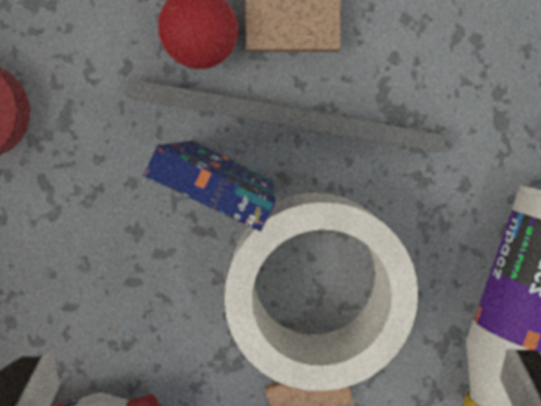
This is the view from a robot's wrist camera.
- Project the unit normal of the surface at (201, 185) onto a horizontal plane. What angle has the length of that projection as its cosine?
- approx. 90°
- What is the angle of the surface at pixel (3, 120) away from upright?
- approx. 90°
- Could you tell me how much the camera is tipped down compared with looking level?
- approx. 83°
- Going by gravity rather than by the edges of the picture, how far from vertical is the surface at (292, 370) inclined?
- approx. 89°
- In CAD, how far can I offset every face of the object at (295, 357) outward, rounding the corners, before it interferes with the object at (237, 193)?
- approx. 5 mm
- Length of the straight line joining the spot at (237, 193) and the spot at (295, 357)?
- approx. 120 mm
